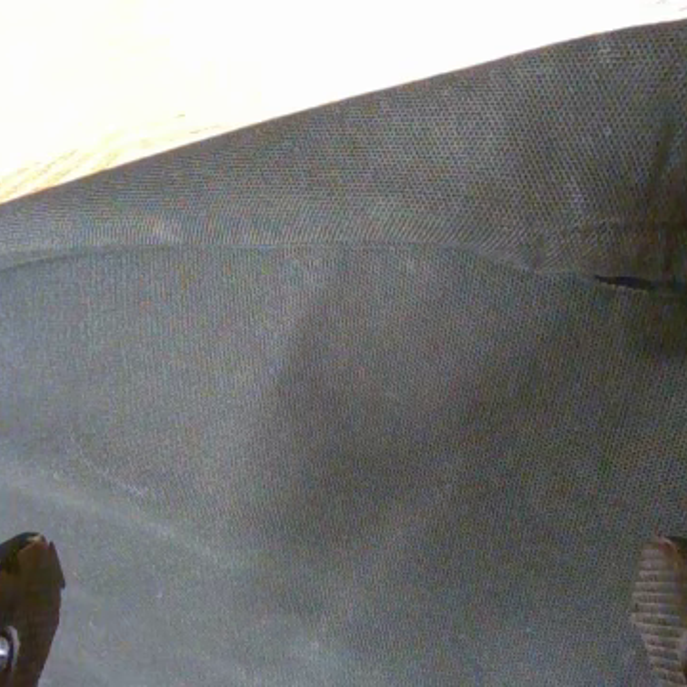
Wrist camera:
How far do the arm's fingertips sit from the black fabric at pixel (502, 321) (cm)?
6.8
